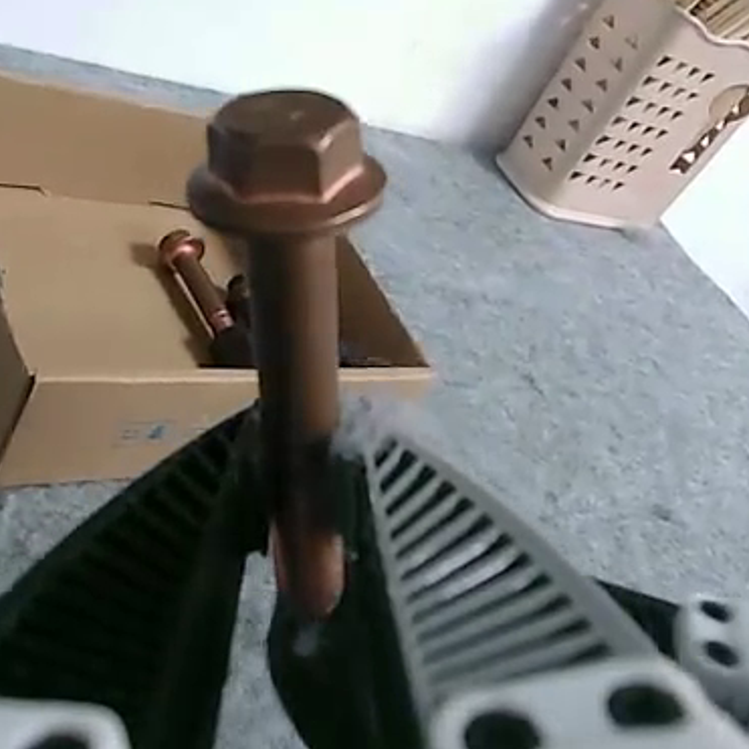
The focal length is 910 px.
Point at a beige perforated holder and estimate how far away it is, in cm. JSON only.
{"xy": [638, 101], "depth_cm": 60.0}
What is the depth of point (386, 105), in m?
0.61
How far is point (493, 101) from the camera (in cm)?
65.5
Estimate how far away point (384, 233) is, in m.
0.53
